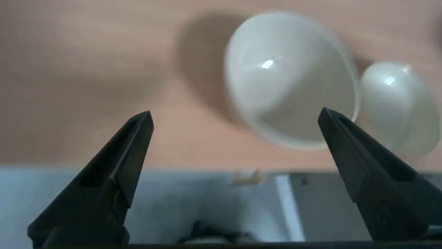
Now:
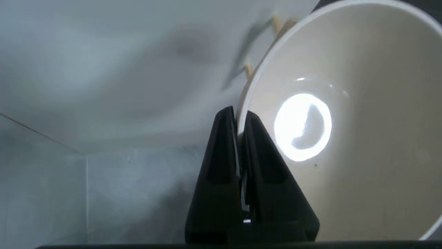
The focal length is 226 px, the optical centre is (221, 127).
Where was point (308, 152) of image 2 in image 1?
out of view
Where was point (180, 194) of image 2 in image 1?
[168, 220]
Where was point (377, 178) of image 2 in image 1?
out of view
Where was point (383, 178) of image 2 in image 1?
out of view
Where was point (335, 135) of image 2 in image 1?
out of view
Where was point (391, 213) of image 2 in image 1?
out of view
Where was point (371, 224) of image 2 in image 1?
out of view
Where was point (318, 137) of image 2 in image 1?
out of view
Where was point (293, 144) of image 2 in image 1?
out of view
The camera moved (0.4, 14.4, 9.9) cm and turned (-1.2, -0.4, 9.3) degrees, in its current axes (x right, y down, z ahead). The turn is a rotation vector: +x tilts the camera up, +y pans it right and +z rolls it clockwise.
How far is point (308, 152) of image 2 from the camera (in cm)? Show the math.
Same point in image 1: out of view, so can't triangulate
Depth ≈ 16.4 cm
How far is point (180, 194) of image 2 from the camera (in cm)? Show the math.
Same point in image 1: (168, 220)
Lens distortion: small
Without the rotation = (168, 220) rotated by (1.2, 0.4, -9.3) degrees = (185, 222)
Shift in y = 222 - 194 = 28 px
Pixels from centre = 222 - 127 = 95 px
Depth = (focal length * move down - pixels from centre * move ahead) / shift = (226 * 14.4 - 95 * 9.9) / 28 = (3254.4 - 940.5) / 28 = 2313.9 / 28 = 82.6 cm
